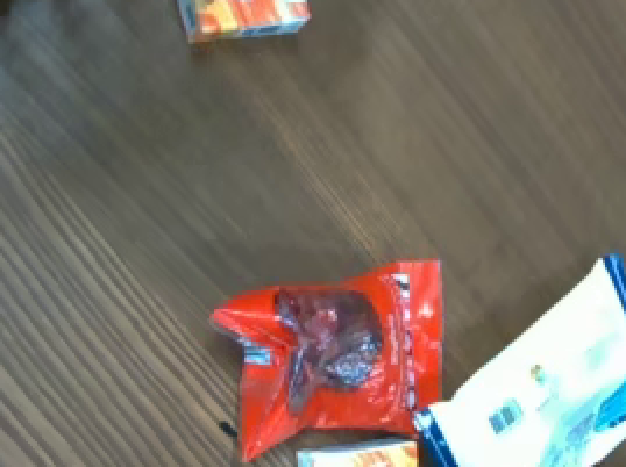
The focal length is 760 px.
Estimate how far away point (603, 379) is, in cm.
56.0
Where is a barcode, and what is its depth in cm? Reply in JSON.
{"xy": [508, 412], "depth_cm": 51.1}
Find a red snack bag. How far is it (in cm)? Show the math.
Position in the image: (343, 342)
Endpoints: (324, 285), (345, 426)
Apparent size = sqrt((345 - 324)^2 + (426 - 285)^2) = 143 px
Real size: about 8.4 cm
Distance = focal length * real size / apparent size = 760 * 8.4 / 143 = 44.6 cm
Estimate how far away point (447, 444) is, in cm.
48.2
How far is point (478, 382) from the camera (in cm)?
50.2
